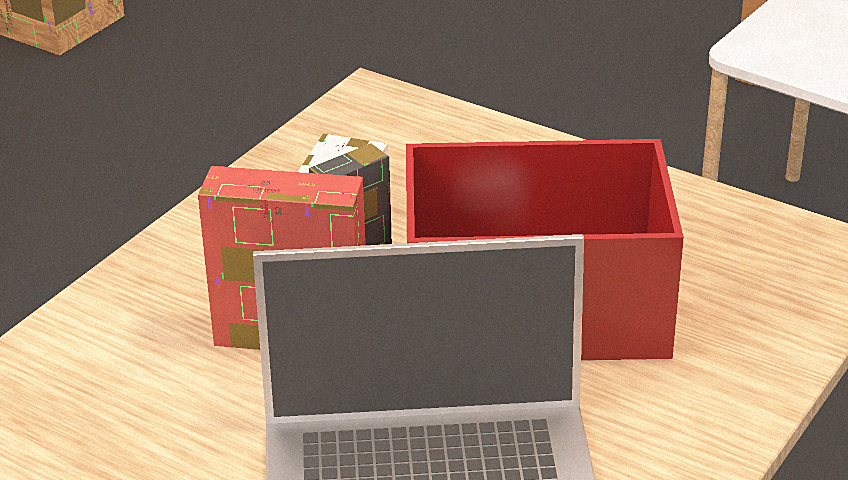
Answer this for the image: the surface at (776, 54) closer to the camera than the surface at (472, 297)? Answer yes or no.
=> No.
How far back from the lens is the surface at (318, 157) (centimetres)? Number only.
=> 220
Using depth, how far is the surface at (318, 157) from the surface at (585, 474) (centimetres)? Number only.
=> 62
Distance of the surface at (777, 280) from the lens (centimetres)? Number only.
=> 208
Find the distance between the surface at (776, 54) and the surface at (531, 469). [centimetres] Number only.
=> 136
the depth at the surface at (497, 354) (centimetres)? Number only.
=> 184
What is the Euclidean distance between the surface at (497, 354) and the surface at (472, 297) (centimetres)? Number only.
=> 8
